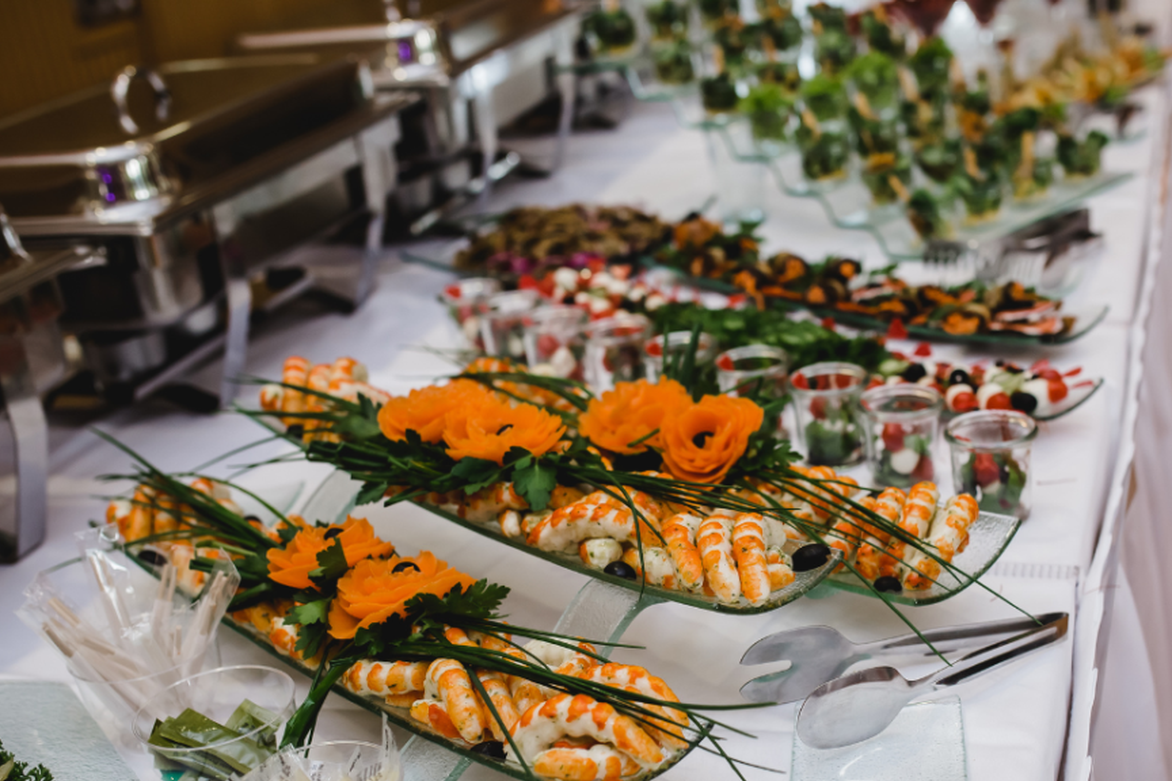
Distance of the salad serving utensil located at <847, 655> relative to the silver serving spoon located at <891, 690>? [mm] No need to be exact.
58 millimetres
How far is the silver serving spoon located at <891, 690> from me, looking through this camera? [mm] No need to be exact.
1083 millimetres
